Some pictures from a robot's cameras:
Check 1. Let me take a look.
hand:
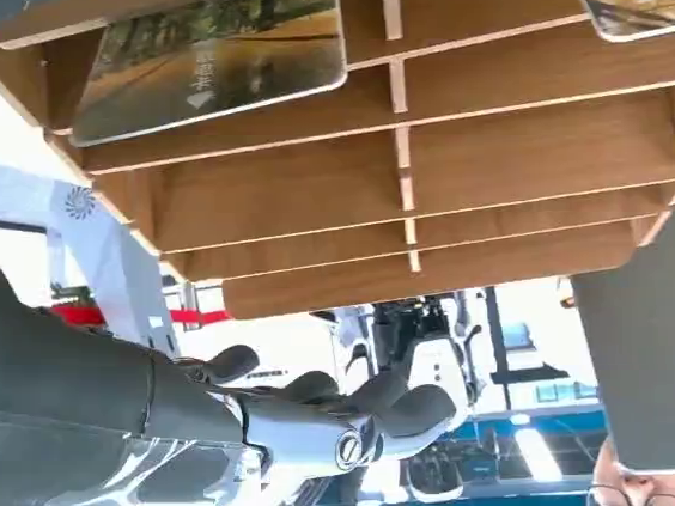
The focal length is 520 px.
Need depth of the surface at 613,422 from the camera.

The image puts the surface at 613,422 at a depth of 23.6 cm.

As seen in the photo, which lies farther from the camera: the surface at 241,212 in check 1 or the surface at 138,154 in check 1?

Comparing how far the surface at 241,212 in check 1 and the surface at 138,154 in check 1 are from the camera, the farther is the surface at 241,212 in check 1.

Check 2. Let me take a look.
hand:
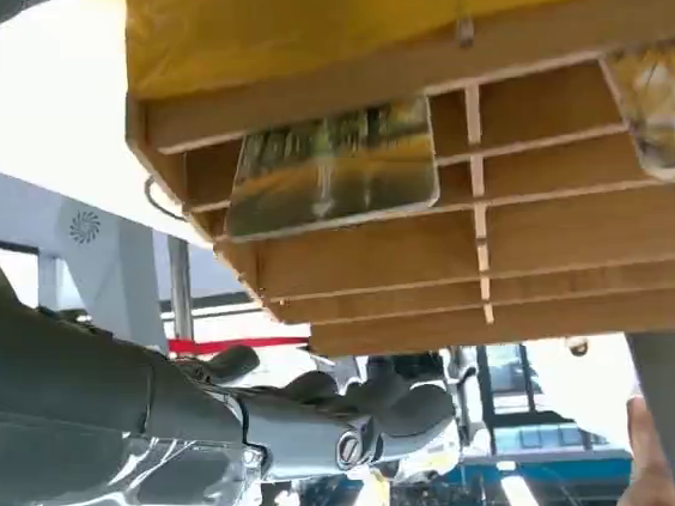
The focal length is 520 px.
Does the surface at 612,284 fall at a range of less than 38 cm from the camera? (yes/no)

Yes.

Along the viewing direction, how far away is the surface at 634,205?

Seen from the camera, the surface at 634,205 lies at a depth of 20.8 cm.

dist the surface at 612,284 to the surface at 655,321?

A string stretched from the surface at 612,284 to the surface at 655,321 would measure 3.8 cm.

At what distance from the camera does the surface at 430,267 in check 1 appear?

The surface at 430,267 in check 1 is at a depth of 24.5 cm.

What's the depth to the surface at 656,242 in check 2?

The surface at 656,242 in check 2 has a depth from the camera of 20.3 cm.

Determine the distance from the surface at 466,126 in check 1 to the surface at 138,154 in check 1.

Straight-line distance, the surface at 466,126 in check 1 to the surface at 138,154 in check 1: 12.1 cm.

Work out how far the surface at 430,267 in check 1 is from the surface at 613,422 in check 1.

Going straight from the surface at 430,267 in check 1 to the surface at 613,422 in check 1 covers 10.7 cm.

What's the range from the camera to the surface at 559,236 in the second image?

The estimated depth of the surface at 559,236 in the second image from the camera is 20.9 cm.

